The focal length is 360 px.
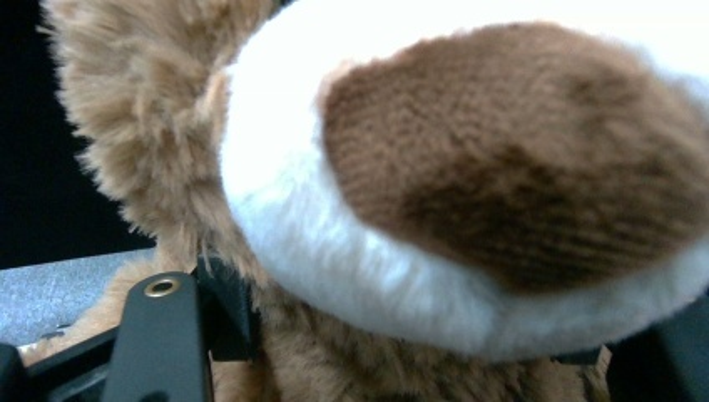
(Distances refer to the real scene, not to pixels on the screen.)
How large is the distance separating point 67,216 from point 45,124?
30.5 centimetres

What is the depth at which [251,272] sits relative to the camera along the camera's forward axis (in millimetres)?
78

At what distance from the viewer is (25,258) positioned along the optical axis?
113.9 centimetres

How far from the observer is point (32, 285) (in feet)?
4.240

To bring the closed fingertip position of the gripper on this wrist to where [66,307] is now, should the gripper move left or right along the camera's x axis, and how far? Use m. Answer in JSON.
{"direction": "left", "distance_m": 1.012}

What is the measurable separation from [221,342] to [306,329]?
2.0 centimetres

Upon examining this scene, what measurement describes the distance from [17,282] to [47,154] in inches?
24.78

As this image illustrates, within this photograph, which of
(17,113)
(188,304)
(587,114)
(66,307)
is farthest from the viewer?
(66,307)

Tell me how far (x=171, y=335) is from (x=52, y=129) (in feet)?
3.942

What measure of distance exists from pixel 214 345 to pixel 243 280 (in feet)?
0.059

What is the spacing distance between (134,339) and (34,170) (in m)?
1.258

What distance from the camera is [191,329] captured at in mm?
67

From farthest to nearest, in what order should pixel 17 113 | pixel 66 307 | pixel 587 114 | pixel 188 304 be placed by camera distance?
pixel 66 307 > pixel 17 113 > pixel 188 304 > pixel 587 114

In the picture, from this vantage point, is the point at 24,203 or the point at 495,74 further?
the point at 24,203

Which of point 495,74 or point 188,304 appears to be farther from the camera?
point 188,304

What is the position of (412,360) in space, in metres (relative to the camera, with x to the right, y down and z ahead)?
(0.012, 0.034, 0.078)

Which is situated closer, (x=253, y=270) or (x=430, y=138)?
(x=430, y=138)

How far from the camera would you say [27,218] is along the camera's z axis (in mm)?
1061

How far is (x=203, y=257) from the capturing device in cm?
8.1

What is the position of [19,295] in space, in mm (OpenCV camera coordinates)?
(-1163, 330, 1255)

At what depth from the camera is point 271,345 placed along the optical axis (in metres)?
0.083

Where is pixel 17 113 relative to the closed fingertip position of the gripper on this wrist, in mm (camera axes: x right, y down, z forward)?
(-857, -227, 798)

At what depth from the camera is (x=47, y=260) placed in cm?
117.2

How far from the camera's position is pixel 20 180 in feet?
3.261

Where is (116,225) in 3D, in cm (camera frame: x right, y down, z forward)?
(-78.3, 8.2, 118.9)

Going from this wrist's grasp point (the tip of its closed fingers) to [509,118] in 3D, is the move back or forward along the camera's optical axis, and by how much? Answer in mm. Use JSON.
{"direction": "back", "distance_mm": 67}

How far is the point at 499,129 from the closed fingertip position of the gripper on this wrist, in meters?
0.069
